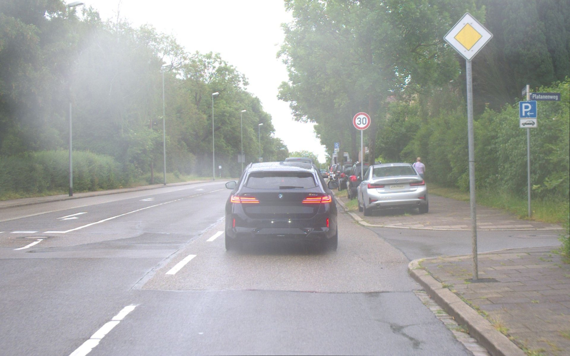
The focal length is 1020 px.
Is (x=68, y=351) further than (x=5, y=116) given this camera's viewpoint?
No

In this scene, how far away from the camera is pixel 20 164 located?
159 ft

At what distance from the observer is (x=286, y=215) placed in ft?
52.3

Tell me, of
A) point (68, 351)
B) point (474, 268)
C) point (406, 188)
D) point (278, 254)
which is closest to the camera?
point (68, 351)

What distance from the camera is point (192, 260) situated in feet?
48.6

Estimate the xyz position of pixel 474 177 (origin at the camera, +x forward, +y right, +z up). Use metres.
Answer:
(38.47, 7.24, -0.11)

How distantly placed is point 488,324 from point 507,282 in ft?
8.35

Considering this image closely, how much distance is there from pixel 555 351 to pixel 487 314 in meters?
1.85

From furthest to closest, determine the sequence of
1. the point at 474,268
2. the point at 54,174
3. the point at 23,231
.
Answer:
the point at 54,174 > the point at 23,231 > the point at 474,268

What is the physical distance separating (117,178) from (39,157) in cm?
1887

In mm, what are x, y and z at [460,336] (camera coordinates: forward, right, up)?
(8754, 1530, -1388)

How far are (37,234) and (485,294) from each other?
1130 centimetres

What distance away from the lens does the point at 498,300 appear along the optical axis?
33.1 feet

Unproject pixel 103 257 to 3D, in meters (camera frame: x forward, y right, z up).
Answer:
(14.99, -2.64, -1.21)

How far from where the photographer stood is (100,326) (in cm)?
897

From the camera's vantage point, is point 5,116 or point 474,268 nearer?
point 474,268

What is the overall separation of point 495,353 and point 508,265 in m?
4.98

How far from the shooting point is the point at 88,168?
6103 cm

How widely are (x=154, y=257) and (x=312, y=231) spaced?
2.49m

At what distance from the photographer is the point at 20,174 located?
4875cm

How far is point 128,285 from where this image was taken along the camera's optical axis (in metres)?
11.8

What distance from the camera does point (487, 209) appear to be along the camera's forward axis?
27.1 meters

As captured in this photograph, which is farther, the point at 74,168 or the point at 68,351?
the point at 74,168
